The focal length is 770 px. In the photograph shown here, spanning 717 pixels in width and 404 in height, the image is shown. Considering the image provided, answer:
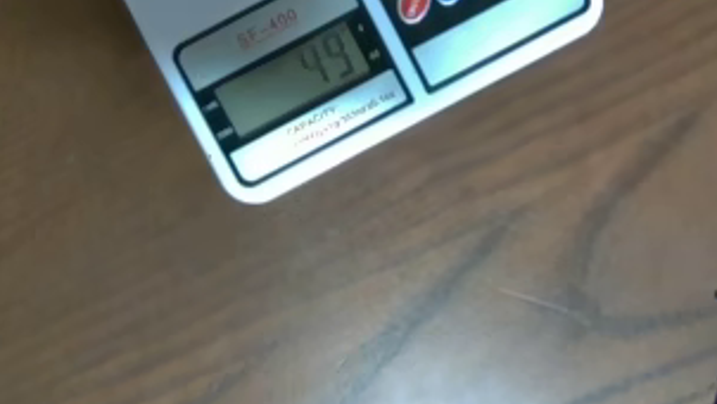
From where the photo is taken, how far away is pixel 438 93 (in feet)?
0.89

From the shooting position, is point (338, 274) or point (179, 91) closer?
point (179, 91)

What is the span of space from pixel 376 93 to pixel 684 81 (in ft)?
0.39

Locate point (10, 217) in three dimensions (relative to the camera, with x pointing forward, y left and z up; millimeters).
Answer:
(283, 129, -6)

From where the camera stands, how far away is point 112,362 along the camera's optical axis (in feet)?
0.93

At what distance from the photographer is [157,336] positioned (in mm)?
284

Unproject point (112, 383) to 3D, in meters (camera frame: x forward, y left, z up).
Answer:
(0.283, 0.090, -0.066)

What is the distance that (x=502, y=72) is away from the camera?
273 millimetres

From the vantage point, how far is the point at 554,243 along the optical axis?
287mm

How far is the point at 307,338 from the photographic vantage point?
0.28m

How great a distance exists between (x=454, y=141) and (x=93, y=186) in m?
0.13

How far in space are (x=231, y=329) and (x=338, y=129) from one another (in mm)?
83

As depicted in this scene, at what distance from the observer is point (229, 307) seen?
0.28m

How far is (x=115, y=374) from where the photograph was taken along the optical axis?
0.28 m

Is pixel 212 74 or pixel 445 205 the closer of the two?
pixel 212 74

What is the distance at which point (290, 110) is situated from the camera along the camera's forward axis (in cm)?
26.8

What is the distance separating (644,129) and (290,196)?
134mm

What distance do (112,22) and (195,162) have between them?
61 millimetres

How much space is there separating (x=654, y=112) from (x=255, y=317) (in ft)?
0.55

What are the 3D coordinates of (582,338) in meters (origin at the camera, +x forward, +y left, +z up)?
(0.287, -0.082, -0.050)
